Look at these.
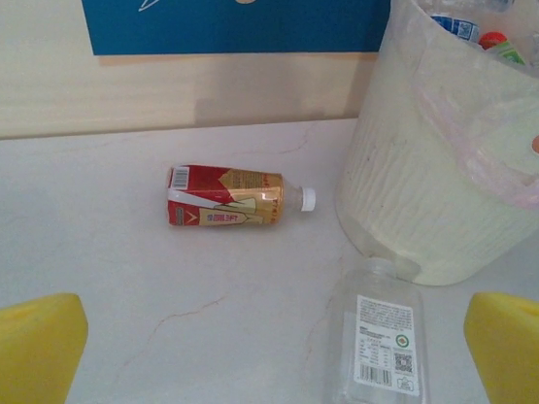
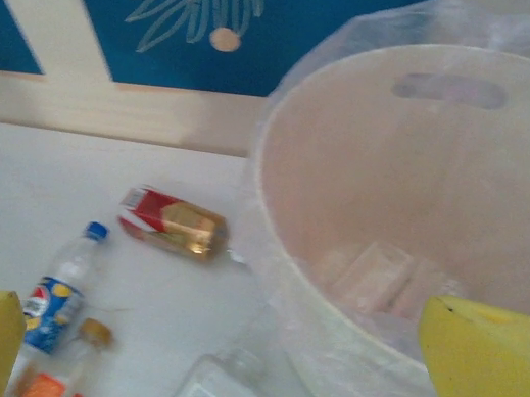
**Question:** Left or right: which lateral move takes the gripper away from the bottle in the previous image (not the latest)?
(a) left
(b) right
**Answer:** a

